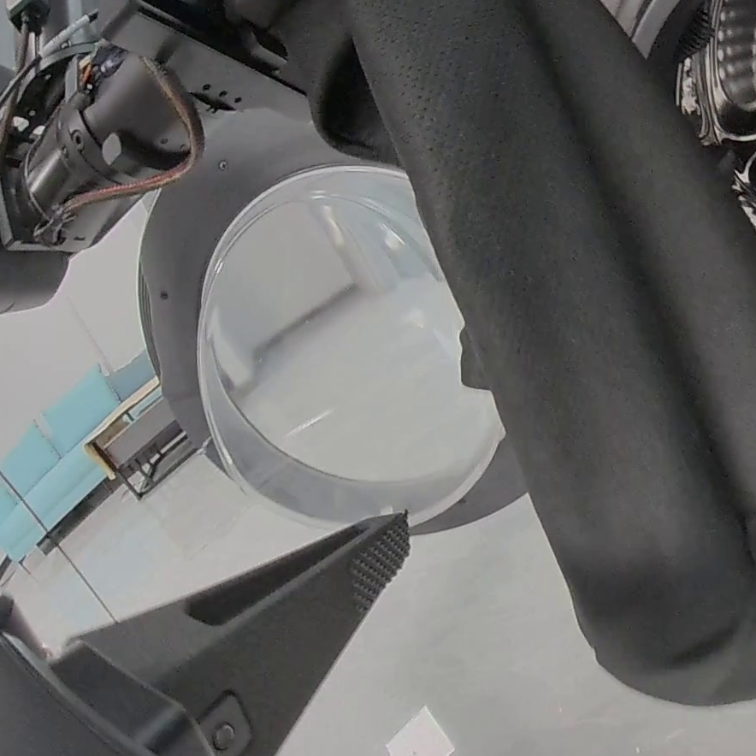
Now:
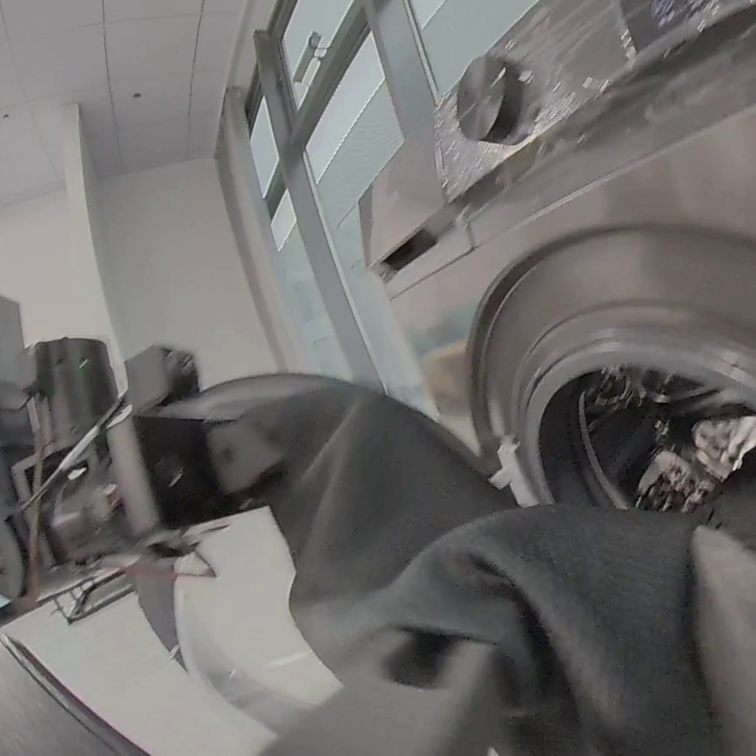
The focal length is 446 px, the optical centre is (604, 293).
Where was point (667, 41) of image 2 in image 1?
out of view
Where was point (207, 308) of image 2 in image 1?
hidden
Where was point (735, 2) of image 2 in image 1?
out of view
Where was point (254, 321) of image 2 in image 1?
hidden
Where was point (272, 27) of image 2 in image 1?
out of view
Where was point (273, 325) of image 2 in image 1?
hidden
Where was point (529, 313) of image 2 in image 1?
out of view
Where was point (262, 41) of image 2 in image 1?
out of view
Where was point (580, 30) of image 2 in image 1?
out of view
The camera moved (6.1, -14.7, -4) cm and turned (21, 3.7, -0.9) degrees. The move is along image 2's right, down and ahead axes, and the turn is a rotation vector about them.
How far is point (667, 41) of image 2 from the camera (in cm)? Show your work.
Same point in image 1: out of view, so can't triangulate
Estimated depth ~ 18.4 cm
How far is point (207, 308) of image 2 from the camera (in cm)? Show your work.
Same point in image 1: hidden, so can't triangulate
Estimated depth ~ 241.2 cm
